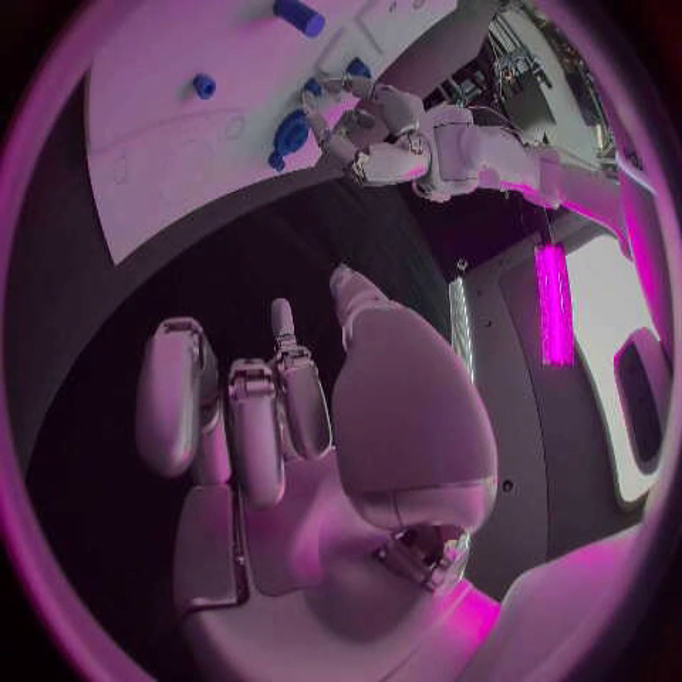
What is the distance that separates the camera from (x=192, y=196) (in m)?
0.16

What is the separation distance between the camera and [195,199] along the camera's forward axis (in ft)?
0.54

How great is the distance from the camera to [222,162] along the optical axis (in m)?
0.16

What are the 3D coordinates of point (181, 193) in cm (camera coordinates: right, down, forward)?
(-16.3, -12.3, 13.9)

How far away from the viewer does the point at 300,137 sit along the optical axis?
206 mm

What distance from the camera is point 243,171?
0.20 meters

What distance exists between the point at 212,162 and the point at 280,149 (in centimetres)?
10.0

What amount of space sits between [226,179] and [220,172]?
1.8 centimetres

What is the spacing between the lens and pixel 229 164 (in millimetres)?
168

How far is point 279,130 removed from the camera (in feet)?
0.60

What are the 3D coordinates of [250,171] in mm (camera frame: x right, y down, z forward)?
(-118, -188, 211)

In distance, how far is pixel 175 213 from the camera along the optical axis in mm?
151

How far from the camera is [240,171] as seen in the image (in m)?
0.20

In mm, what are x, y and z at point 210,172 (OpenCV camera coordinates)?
(-139, -150, 155)
